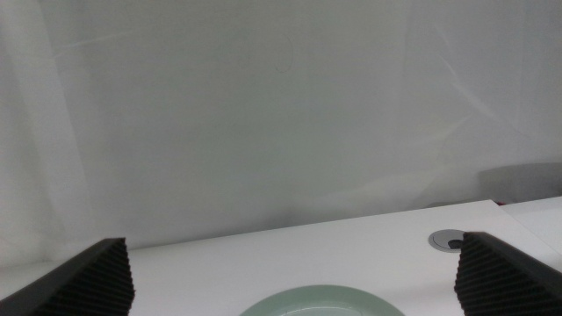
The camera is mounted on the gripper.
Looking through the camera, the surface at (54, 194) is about 58.3 cm away.
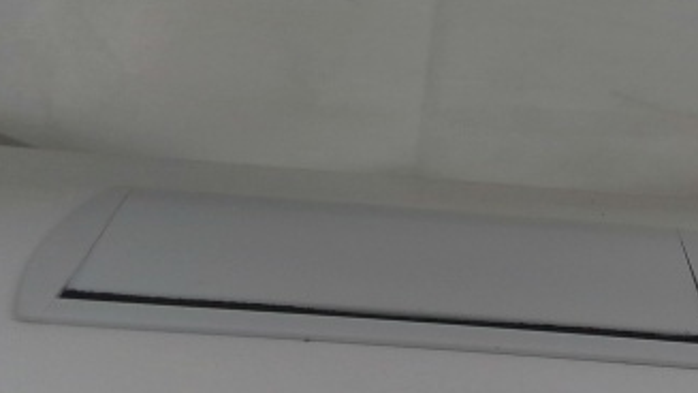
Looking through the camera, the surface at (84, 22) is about 55.3 cm away.
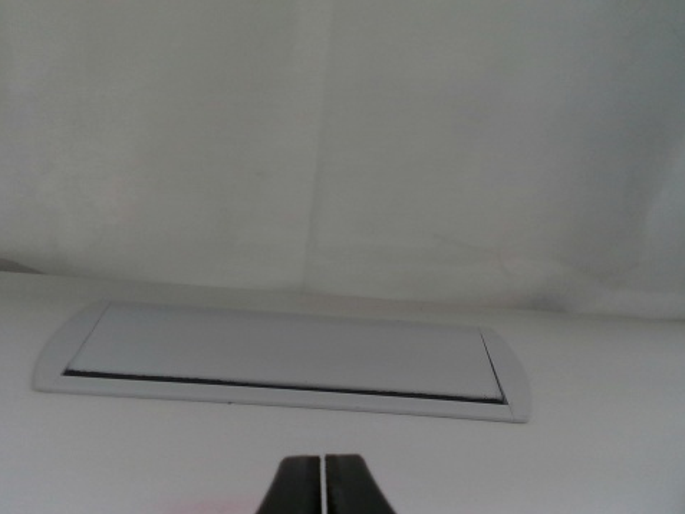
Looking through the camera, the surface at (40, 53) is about 48.2 cm away.
